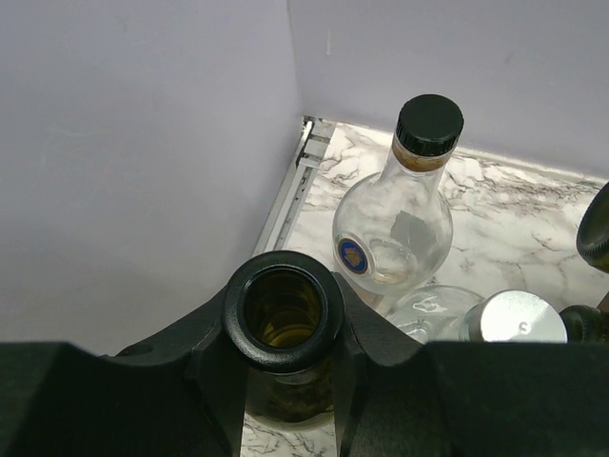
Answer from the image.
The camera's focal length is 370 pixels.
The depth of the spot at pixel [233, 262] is 401 millimetres.
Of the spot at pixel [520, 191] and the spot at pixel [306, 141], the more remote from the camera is the spot at pixel [306, 141].
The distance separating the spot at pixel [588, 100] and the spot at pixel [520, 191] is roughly 112 millimetres.
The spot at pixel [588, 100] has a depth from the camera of 352 millimetres.
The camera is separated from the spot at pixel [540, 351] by 35 millimetres.
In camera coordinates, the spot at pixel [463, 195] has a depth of 430 millimetres.
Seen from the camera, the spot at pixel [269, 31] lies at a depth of 335 millimetres.
